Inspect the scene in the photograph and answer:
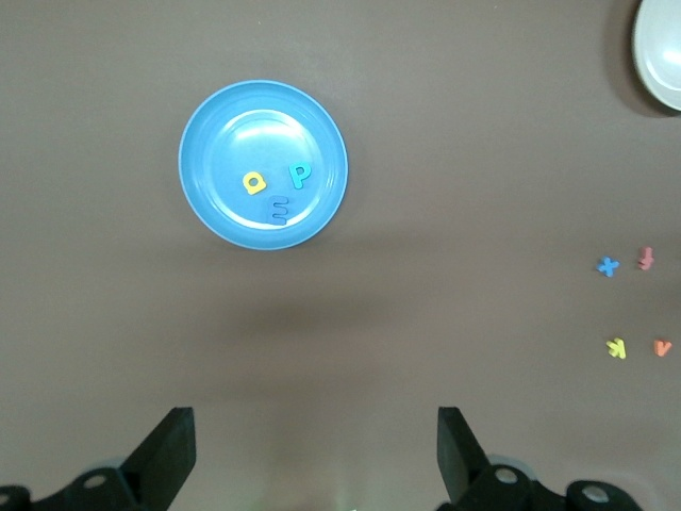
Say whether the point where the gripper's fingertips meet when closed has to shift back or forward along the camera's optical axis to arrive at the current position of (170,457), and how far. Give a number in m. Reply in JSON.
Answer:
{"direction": "back", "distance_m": 0.036}

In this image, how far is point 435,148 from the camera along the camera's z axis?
525 mm

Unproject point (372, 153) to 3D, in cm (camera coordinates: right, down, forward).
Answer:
(3.7, -13.4, 51.9)

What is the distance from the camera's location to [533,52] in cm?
50.8

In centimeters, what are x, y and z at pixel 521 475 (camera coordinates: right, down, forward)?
(4.5, 5.5, 10.4)

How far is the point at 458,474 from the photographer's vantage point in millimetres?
122

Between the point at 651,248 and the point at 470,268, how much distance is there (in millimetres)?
273

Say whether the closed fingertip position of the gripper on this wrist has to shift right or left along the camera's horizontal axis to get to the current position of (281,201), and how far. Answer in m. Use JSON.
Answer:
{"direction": "left", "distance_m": 0.067}

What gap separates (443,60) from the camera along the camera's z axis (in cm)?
49.9

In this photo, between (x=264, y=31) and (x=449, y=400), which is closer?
(x=264, y=31)

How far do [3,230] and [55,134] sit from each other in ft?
0.444

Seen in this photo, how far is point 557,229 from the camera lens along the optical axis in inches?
22.46

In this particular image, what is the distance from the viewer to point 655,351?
63.8 centimetres

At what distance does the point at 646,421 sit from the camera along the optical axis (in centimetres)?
67.1

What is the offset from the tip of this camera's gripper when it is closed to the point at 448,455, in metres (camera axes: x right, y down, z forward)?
(0.045, 0.002, -0.030)

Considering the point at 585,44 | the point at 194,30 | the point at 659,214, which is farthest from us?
the point at 659,214

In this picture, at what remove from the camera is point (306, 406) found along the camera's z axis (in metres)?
0.597

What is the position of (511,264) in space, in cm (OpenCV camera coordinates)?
(23.5, 0.6, 57.7)

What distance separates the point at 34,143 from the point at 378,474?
64.8 cm

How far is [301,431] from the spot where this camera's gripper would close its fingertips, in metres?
0.484

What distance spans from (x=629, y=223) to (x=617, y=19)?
26.4 centimetres

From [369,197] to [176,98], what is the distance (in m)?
0.259

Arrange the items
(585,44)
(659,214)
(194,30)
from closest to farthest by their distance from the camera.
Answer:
(194,30), (585,44), (659,214)

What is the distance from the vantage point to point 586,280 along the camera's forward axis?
596mm

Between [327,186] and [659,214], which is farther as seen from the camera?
[659,214]

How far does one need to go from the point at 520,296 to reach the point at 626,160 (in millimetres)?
231

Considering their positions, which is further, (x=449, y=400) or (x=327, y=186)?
(x=449, y=400)
